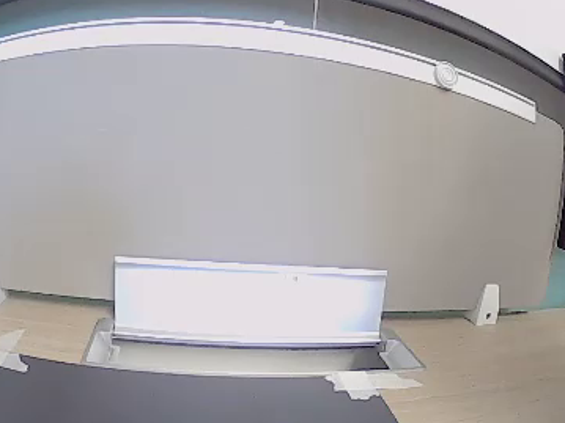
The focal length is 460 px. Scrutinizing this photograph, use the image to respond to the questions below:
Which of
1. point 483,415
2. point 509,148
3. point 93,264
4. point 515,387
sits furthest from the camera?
point 509,148

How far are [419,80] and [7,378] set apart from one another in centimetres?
55.9

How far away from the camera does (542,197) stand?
0.57 m

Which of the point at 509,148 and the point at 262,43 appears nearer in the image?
the point at 262,43

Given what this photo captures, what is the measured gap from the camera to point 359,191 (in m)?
0.51

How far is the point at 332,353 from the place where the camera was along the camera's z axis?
0.51 meters

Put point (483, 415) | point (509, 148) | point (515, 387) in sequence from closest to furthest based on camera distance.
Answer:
point (483, 415)
point (515, 387)
point (509, 148)

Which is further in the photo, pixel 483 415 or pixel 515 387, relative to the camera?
pixel 515 387

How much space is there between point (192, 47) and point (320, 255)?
0.28 metres

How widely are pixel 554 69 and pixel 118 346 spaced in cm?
77.6

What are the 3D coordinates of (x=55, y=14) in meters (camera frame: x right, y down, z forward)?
(-0.289, -0.270, 0.431)

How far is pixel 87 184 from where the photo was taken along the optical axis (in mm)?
447

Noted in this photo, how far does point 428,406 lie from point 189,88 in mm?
402

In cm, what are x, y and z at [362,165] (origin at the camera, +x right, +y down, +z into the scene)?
(9.1, -5.3, 50.4)

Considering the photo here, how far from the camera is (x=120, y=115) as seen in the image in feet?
1.45

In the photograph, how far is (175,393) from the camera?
344mm

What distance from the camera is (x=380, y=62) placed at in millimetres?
488

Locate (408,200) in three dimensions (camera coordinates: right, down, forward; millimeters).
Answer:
(152, -15, 523)

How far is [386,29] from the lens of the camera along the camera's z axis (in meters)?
0.51

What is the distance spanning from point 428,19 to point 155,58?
354mm

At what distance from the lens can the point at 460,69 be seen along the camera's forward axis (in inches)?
20.04

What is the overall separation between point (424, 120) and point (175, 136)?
29.2 cm

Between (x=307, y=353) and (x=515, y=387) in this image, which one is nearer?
(x=515, y=387)
